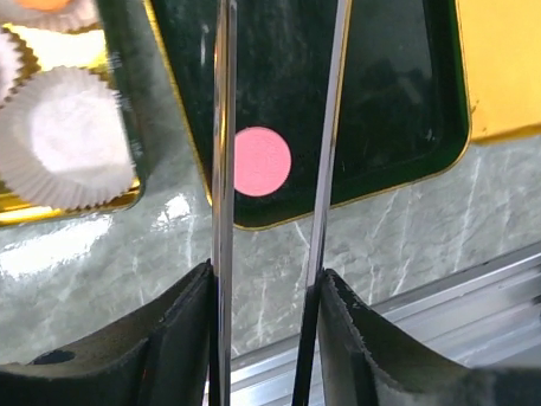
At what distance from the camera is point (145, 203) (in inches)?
12.13

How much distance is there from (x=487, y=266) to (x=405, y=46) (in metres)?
0.189

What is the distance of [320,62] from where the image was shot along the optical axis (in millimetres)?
299

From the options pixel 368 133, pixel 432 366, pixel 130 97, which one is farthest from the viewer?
pixel 368 133

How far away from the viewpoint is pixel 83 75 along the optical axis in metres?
0.259

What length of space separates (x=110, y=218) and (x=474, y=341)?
310 mm

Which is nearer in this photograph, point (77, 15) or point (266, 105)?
point (77, 15)

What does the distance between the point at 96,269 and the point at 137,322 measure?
0.238 metres

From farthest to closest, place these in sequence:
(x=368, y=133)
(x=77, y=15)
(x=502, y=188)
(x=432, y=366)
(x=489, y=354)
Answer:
(x=489, y=354) → (x=502, y=188) → (x=368, y=133) → (x=77, y=15) → (x=432, y=366)

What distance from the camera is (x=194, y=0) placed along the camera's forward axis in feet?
0.913

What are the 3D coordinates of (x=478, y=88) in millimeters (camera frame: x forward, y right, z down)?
(322, 146, -81)

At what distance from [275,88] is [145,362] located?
0.244 meters

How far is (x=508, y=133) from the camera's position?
33.4cm

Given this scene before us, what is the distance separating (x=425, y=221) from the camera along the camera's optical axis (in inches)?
13.68

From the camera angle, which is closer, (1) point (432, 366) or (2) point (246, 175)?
(1) point (432, 366)

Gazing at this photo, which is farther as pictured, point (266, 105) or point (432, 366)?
point (266, 105)

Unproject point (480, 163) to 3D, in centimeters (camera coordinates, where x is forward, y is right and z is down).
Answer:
(34.2, 15.7, -2.9)

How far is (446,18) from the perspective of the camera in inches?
11.60

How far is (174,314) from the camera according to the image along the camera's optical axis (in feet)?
0.327

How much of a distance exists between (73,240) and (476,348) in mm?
333

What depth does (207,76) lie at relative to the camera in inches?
11.39

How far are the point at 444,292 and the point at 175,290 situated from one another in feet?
0.997

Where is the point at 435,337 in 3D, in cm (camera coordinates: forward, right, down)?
(37.7, 13.7, 11.3)
